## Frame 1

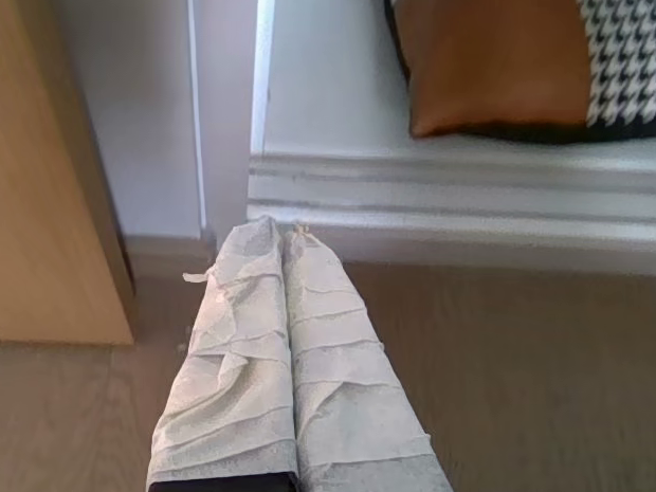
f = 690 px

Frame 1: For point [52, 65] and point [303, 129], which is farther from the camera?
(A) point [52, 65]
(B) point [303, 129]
B
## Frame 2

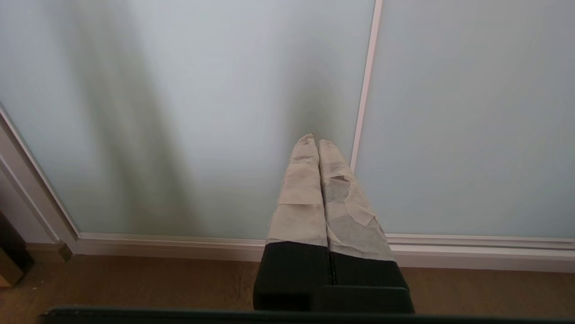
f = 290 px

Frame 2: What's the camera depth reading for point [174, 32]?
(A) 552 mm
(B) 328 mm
A
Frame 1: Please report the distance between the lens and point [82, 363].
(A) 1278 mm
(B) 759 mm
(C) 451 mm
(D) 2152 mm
B
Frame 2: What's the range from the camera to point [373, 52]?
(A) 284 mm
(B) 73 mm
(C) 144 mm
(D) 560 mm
D
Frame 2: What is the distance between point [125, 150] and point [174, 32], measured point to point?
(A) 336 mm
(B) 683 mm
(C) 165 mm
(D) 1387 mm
A
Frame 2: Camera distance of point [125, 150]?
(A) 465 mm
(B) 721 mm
B
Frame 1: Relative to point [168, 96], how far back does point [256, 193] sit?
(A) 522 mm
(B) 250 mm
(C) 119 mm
B
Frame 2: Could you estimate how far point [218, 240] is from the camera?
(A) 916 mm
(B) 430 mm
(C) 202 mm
A
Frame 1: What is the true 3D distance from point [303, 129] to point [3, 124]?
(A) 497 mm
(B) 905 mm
A
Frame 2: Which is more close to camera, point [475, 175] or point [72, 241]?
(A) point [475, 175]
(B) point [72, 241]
A
